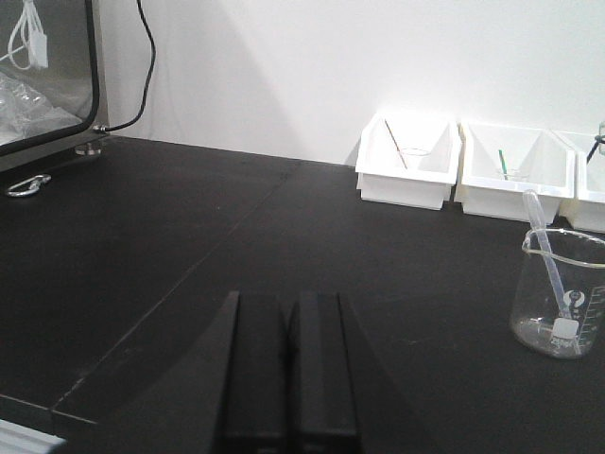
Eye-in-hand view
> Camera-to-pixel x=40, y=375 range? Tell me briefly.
Measured from the camera, pixel x=40, y=375 is 36.7 cm away.
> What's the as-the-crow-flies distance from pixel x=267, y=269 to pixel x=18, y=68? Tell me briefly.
Pixel x=267, y=269 and pixel x=18, y=68 are 55.2 cm apart.
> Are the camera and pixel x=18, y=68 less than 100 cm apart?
Yes
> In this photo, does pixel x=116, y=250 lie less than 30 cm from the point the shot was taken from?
No
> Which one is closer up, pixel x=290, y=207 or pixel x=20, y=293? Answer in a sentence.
The nearer to the camera, of pixel x=290, y=207 and pixel x=20, y=293, is pixel x=20, y=293.
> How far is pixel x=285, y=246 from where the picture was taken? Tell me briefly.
Judging by eye, pixel x=285, y=246 is 60.6 cm from the camera.
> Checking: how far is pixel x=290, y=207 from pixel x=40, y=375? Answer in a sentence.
Taking depth into account, pixel x=290, y=207 and pixel x=40, y=375 are 43.6 cm apart.
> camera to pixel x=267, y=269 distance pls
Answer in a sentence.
From the viewpoint of this photo, pixel x=267, y=269 is 54.5 cm away.
